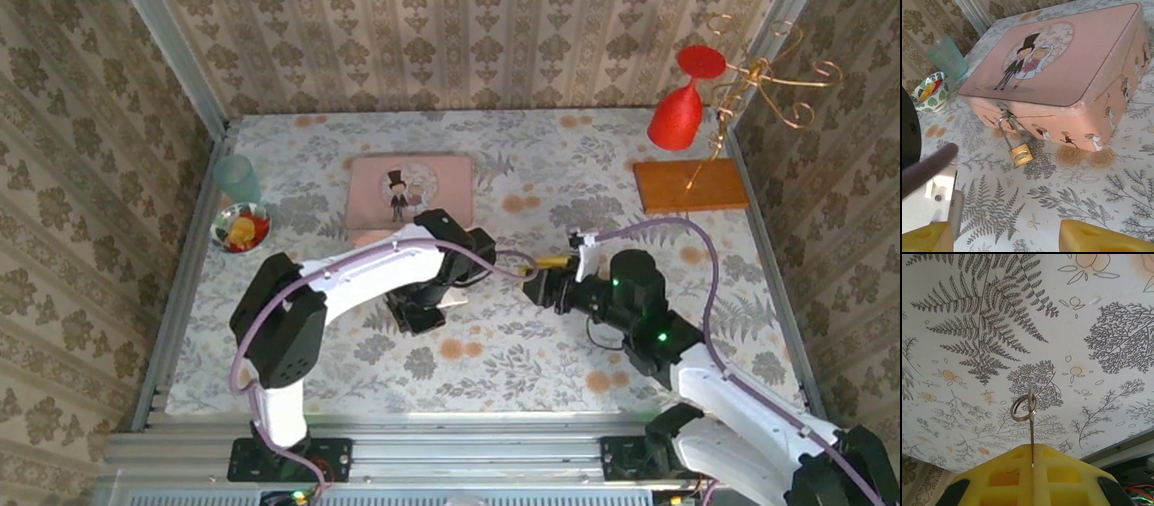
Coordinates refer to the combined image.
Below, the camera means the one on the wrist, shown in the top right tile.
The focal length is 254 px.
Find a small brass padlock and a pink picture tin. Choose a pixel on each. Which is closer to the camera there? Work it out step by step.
Small brass padlock: at (1021, 152), depth ≈ 35.4 cm
Pink picture tin: at (1066, 73), depth ≈ 29.9 cm
Comparison: 29.9 < 35.4
Answer: pink picture tin
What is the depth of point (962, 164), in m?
0.445
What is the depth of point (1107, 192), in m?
0.273
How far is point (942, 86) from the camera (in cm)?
58.5
